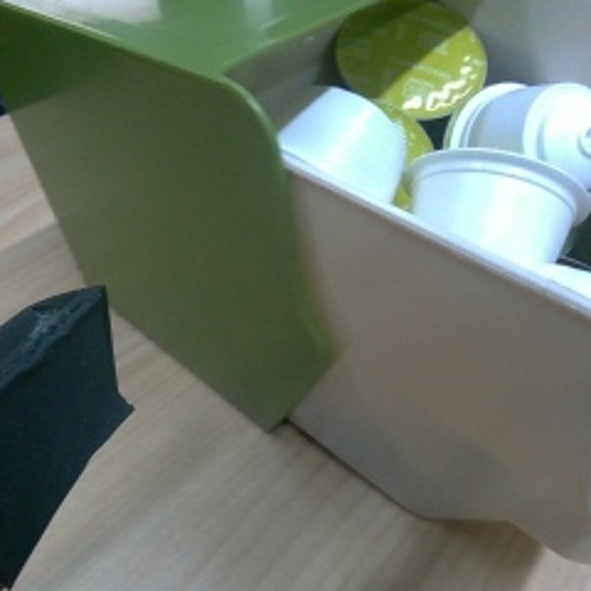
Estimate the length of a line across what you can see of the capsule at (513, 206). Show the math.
Real size ≈ 4.8 cm
Edge pixels: (413, 163), (572, 231)
Size in the image = sqrt((572 - 413)^2 + (231 - 163)^2) = 173 px
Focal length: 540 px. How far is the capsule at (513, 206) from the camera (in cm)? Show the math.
Distance from the camera = focal length * real size / size in the image = 540 * 4.8 / 173 = 15.0 cm
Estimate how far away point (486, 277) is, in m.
0.078
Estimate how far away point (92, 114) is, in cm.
14.3
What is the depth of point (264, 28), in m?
0.123
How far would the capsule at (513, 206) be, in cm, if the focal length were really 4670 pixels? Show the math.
Distance from the camera = focal length * real size / size in the image = 4670 * 4.8 / 173 = 129.6 cm
